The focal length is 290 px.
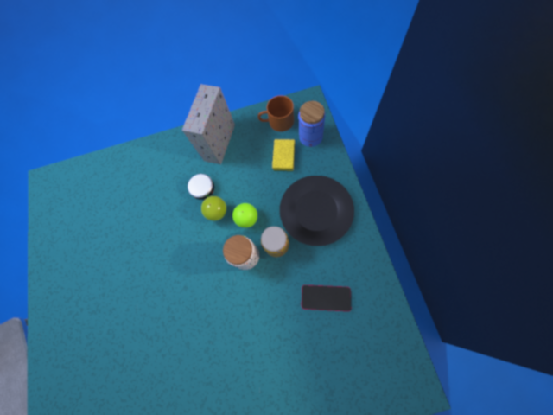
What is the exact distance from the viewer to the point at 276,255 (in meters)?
0.866

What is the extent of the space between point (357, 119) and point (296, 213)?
1.147 metres

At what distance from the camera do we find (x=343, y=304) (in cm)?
83.7

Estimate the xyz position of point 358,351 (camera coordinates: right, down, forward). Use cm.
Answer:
(22.8, 40.1, 80.5)

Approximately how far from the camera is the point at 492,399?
1.324 m

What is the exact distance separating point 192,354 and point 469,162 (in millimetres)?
996

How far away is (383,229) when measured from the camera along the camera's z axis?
5.258 ft

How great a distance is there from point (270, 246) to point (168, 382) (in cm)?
48.6

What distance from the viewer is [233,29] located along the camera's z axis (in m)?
2.148

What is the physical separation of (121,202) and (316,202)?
26.68 inches

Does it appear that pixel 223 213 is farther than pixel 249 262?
Yes

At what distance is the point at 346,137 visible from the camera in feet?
5.885

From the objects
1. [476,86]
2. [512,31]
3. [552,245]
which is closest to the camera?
[512,31]

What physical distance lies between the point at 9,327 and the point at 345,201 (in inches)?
55.34

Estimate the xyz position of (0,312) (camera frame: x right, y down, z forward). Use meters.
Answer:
(-1.583, 0.602, 1.655)

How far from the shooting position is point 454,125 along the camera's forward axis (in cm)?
87.7

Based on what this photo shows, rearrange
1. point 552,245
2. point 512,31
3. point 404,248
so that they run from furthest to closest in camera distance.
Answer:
point 404,248 > point 552,245 > point 512,31

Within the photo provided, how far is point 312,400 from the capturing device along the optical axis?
2.556ft

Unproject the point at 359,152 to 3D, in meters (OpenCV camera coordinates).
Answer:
(0.502, -0.334, 1.756)

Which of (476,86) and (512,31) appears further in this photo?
(476,86)

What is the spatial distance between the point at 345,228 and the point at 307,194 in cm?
16.5

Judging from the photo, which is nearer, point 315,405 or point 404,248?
point 315,405

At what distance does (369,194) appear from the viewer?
1670 mm
